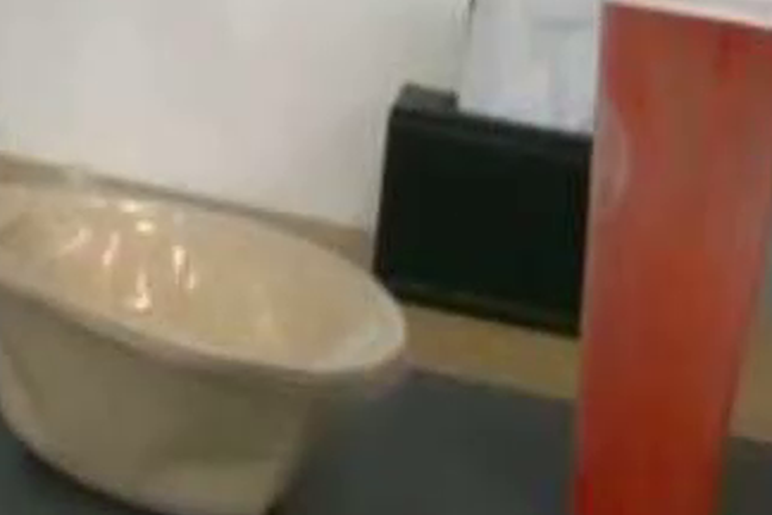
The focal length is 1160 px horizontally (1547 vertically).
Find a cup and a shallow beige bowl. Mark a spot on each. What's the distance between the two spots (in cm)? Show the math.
Cup: at (706, 10), depth ≈ 41.6 cm
Shallow beige bowl: at (175, 344), depth ≈ 40.5 cm
Difference across the image ≈ 21.1 cm
Depth difference = 41.6 - 40.5 = 1.1 cm
Total distance = sqrt(difference across the image^2 + depth difference^2) = sqrt(21.1^2 + 1.1^2) = 21.1 cm
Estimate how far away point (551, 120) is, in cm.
78.2
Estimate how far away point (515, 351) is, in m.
0.70
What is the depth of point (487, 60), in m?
0.78
